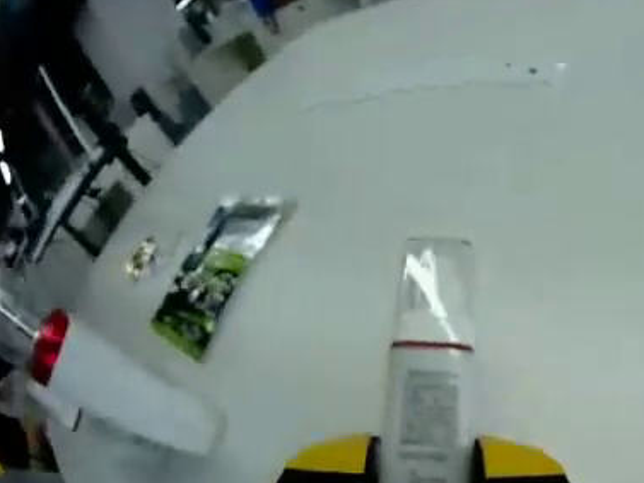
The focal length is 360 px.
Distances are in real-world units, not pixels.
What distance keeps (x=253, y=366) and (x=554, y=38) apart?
462 millimetres

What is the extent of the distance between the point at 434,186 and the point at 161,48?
14.091 feet

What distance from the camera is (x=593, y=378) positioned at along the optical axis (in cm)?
11.6

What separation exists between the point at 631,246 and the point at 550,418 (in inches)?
4.09

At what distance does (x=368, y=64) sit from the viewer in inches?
19.32

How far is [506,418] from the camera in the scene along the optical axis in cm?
12.9

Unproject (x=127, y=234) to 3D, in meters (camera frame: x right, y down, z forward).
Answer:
(-0.355, -0.019, 0.582)

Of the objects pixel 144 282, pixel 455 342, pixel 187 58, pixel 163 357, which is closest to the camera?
pixel 455 342

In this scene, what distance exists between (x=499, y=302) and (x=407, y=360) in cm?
9.0

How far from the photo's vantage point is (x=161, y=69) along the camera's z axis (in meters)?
3.53

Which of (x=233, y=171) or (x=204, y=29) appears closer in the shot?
(x=233, y=171)

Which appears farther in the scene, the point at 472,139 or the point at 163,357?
the point at 163,357

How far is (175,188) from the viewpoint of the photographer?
56.7 centimetres

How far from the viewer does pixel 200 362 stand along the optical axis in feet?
0.86

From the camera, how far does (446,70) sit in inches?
14.24

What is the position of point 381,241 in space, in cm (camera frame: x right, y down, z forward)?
(4.0, 0.0, 23.8)

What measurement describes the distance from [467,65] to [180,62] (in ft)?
13.38

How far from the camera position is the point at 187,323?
299 mm

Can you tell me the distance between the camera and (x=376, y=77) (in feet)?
1.43

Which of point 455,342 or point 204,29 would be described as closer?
point 455,342

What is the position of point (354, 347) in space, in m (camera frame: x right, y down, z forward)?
(0.017, 0.059, 0.197)

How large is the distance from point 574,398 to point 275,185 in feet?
1.05

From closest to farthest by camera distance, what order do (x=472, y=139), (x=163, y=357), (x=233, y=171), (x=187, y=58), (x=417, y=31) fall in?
(x=472, y=139), (x=163, y=357), (x=233, y=171), (x=417, y=31), (x=187, y=58)
